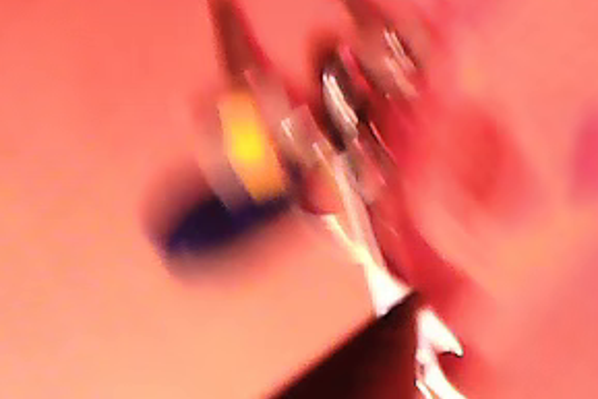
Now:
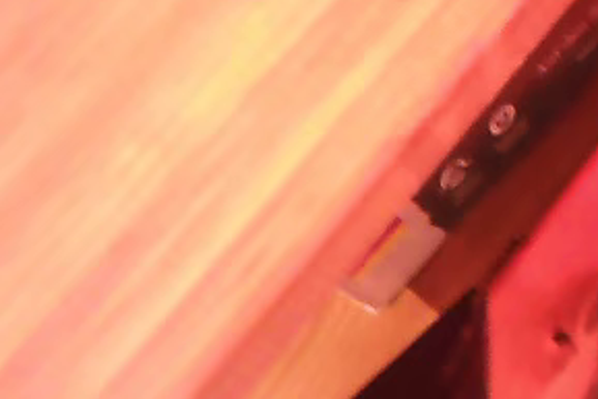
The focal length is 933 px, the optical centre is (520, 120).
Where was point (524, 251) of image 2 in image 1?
out of view
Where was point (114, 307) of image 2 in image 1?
out of view
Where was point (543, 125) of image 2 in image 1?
out of view
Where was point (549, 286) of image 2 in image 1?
out of view
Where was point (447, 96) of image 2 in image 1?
out of view
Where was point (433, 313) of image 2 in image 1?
out of view
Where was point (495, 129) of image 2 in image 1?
out of view
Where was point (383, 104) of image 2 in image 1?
out of view
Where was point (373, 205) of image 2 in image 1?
out of view
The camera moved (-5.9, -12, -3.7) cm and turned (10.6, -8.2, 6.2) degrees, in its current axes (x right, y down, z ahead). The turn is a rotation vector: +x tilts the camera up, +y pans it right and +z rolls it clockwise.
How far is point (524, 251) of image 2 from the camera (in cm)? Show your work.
Same point in image 1: out of view, so can't triangulate
Depth by eye ≈ 35.8 cm
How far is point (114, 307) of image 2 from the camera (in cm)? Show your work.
Same point in image 1: out of view, so can't triangulate
Depth by eye ≈ 22.7 cm
